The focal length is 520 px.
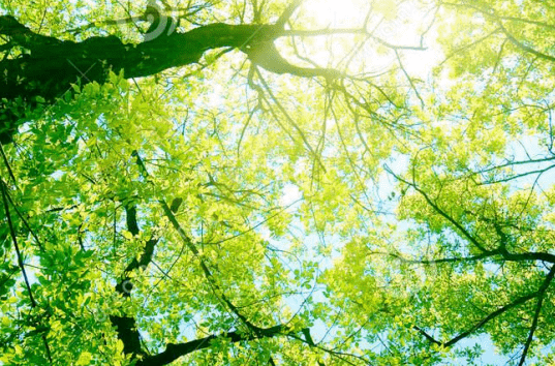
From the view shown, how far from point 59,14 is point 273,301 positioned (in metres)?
5.19

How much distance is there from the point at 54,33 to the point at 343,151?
4974mm

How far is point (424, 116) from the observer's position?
9.48 metres

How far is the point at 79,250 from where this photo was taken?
4.71 meters

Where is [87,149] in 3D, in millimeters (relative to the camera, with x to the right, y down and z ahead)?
(-1611, -267, 4695)

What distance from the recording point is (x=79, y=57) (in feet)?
18.6

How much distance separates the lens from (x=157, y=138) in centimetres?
450

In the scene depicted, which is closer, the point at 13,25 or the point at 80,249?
the point at 80,249

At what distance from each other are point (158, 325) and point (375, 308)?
13.0 feet

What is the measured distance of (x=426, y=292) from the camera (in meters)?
10.2

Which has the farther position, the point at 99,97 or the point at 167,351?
the point at 167,351

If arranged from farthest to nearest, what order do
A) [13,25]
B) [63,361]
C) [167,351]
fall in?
[167,351] → [13,25] → [63,361]

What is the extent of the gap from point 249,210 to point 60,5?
397 centimetres

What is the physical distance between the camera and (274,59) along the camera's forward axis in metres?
8.26

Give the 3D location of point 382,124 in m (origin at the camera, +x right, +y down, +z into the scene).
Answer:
(2.01, -1.07, 9.86)

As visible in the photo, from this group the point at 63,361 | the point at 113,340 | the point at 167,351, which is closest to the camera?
the point at 63,361

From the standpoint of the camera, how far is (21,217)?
13.2 feet

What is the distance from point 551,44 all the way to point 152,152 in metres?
8.40

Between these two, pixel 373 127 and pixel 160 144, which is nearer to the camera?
pixel 160 144

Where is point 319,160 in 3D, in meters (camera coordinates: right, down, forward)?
(0.67, -0.32, 8.02)

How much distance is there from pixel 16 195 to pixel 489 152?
8.39 metres

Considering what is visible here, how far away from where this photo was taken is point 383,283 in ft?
33.8

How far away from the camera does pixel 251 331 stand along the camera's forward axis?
6667 millimetres
